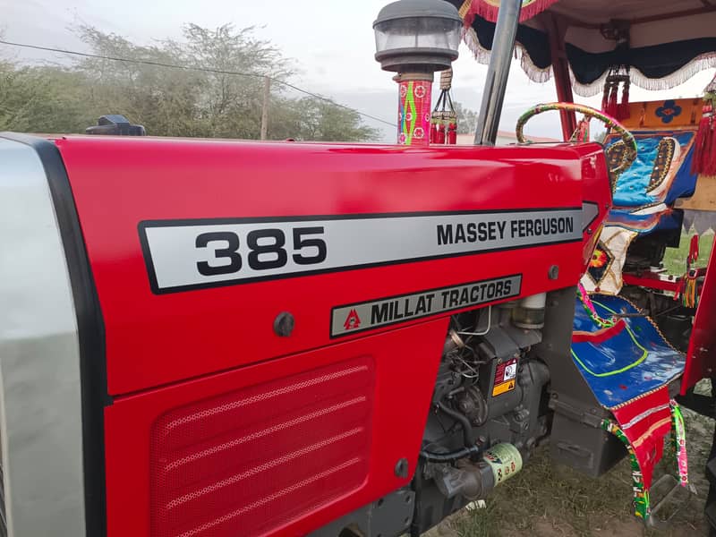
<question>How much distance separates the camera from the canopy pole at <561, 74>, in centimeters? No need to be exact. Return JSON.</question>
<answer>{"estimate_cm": 365}</answer>
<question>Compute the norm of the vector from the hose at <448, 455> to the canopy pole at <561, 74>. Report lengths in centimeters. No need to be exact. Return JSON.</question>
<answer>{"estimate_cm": 227}</answer>
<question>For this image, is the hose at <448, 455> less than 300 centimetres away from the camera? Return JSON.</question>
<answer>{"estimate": true}</answer>
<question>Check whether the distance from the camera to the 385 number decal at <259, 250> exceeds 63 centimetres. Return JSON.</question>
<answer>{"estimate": true}</answer>
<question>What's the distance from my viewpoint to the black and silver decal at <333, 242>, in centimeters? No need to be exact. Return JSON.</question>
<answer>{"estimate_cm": 158}</answer>
